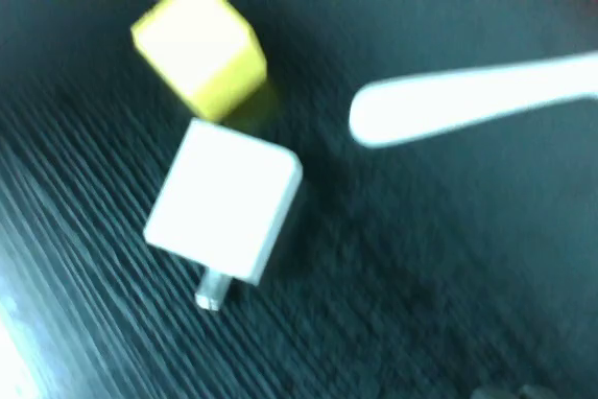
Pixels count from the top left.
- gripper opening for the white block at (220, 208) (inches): 1.9
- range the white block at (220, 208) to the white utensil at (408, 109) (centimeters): 8.8
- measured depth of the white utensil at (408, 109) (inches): 10.2
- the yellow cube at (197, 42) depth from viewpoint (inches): 9.8
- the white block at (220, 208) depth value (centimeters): 24.2
